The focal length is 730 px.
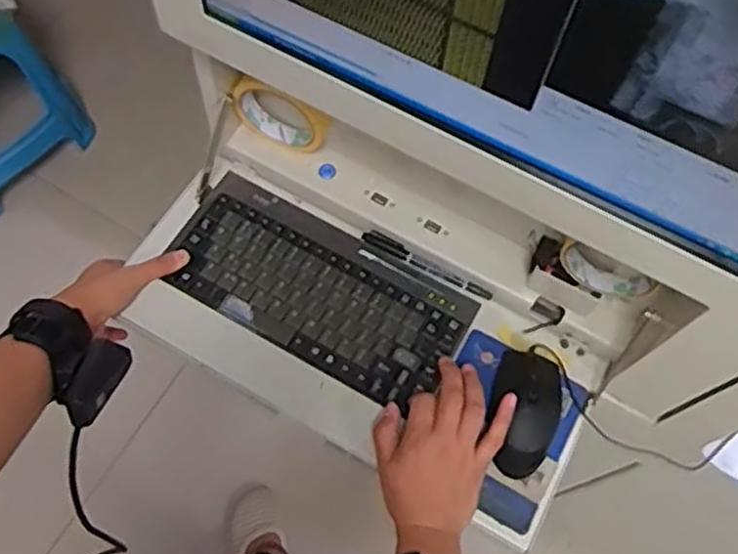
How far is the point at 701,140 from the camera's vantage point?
398 millimetres

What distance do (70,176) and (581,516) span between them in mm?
1378

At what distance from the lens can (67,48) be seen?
2.02 meters

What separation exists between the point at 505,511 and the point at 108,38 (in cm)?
180.1

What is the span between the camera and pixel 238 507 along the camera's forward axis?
1.38m

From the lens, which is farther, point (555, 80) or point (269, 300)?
point (269, 300)

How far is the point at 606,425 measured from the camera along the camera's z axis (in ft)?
2.29

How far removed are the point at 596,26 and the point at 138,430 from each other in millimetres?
1299

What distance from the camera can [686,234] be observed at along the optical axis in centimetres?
46.8

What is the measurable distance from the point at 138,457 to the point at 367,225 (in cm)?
94.2

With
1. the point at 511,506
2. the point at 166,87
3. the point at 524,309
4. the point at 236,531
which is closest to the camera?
the point at 511,506

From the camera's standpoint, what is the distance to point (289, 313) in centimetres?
70.5

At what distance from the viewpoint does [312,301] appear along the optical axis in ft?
2.34

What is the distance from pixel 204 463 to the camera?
1435mm

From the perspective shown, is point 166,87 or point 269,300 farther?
point 166,87

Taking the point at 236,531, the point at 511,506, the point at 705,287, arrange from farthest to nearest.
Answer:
the point at 236,531
the point at 511,506
the point at 705,287

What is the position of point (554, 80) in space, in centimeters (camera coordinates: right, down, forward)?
(10.6, -11.2, 41.7)

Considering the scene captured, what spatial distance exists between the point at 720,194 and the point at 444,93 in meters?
0.18

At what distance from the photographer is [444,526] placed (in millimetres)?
600

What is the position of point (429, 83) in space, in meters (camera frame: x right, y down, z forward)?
(0.039, -0.125, 0.472)

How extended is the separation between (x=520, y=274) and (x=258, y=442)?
873mm

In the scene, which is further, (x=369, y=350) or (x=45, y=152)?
(x=45, y=152)

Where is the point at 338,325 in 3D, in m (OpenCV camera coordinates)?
(-0.029, 0.047, 0.702)
